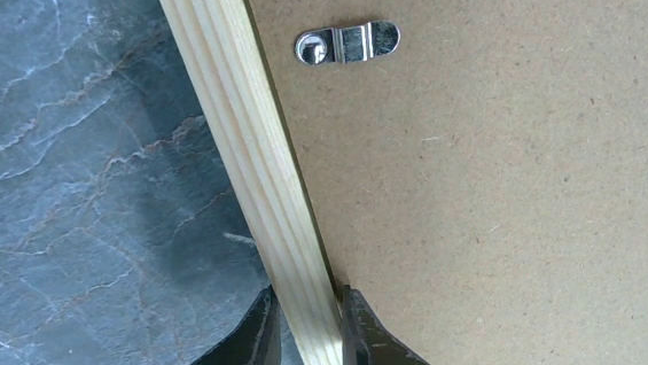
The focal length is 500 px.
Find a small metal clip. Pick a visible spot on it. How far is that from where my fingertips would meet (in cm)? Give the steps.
Where the fingertips would meet: pixel (313, 299), depth: about 14.9 cm
Small metal clip: pixel (353, 44), depth: about 12.0 cm
Ahead = object depth - fingertip depth = 12.0 - 14.9 = -2.9 cm
Right of the fingertips: about 1.0 cm
Down from the fingertips: about -6.5 cm
Total distance = sqrt(ahead^2 + right^2 + down^2) = sqrt((-2.9)^2 + 1.0^2 + (-6.5)^2) = 7.2 cm
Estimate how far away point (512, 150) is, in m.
0.146
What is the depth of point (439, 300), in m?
0.172
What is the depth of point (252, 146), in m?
0.124
